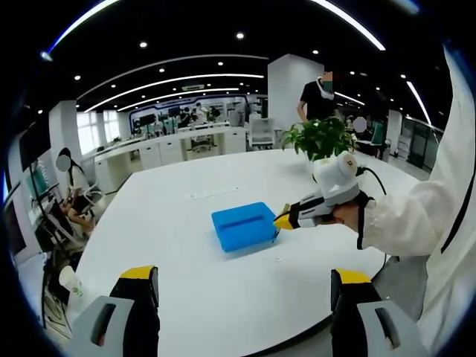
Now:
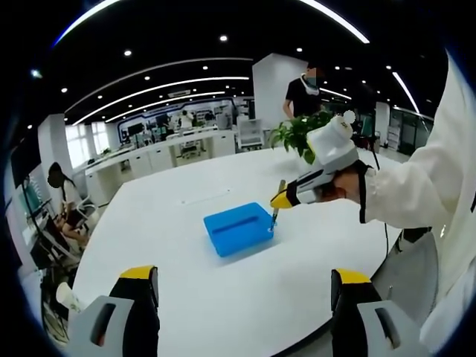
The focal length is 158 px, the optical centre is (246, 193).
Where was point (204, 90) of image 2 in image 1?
[218, 85]
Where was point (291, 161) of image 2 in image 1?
[301, 163]
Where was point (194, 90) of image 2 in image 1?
[208, 85]
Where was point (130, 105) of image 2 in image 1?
[143, 96]
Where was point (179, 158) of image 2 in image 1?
[189, 151]
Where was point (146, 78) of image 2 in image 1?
[161, 70]
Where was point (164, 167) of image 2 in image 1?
[174, 160]
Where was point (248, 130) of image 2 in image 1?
[259, 129]
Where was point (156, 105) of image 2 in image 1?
[169, 98]
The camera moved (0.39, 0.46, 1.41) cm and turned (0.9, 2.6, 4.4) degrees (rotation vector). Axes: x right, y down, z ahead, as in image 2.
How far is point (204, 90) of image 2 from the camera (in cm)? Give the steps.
Same point in image 1: (218, 85)
Lens distortion: too large to triangulate
Depth ≈ 478.8 cm
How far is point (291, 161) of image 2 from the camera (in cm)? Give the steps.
Same point in image 1: (301, 163)
Lens distortion: small
Corrected for the turn = (301, 163) rotated by (-0.9, -2.6, -4.4) degrees = (291, 162)
Shift in y = 162 - 161 = 1 px, too small to triangulate
Depth ≈ 97.7 cm
